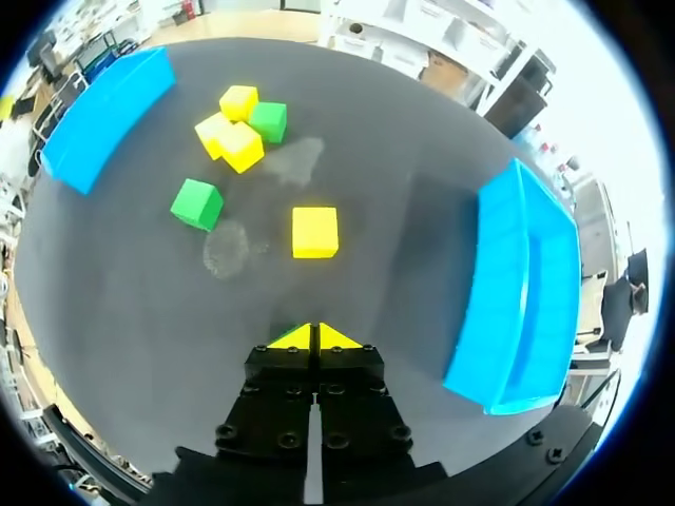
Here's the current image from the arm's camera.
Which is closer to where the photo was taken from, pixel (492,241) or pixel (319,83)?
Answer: pixel (492,241)
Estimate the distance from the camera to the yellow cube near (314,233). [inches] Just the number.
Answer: 6
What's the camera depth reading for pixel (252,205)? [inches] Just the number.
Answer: 7
